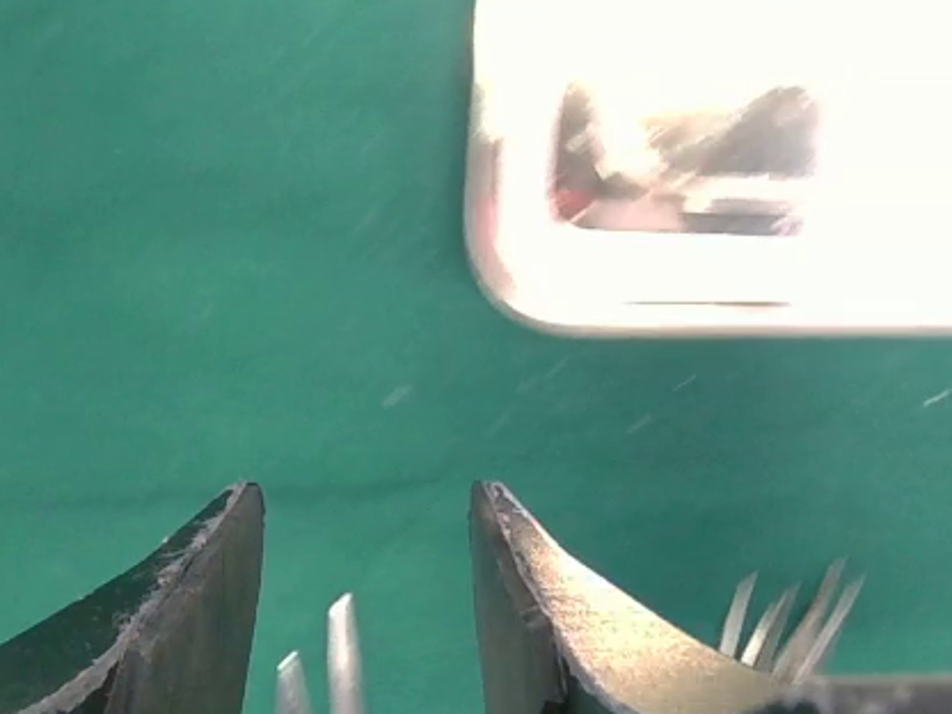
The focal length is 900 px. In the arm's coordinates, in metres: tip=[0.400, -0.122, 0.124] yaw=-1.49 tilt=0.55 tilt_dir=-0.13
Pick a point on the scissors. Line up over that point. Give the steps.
Scissors: at (344, 680)
Where the gripper would land: (334, 317)
Error right in the image ≈ 0.000 m
Error up in the image ≈ -0.121 m
Image right, in the arm's axes = (cos(yaw), sin(yaw)) = (cos(-1.49), sin(-1.49)) = (0.081, -0.997)
Image up, in the arm's axes = (-sin(yaw), cos(yaw)) = (0.997, 0.081)
Move = error right * image right + error up * image up = 0.000 * (0.081, -0.997) + (-0.121) * (0.997, 0.081) = (-0.121, -0.010) m
Target = tip + move = (0.400, -0.122) + (-0.121, -0.010) = (0.279, -0.132) m
Length of the move = sqrt((-0.121)^2 + (-0.010)^2) = 0.121 m
Already lined up (within 0.02 m)? 0.121 >= 0.02, so no
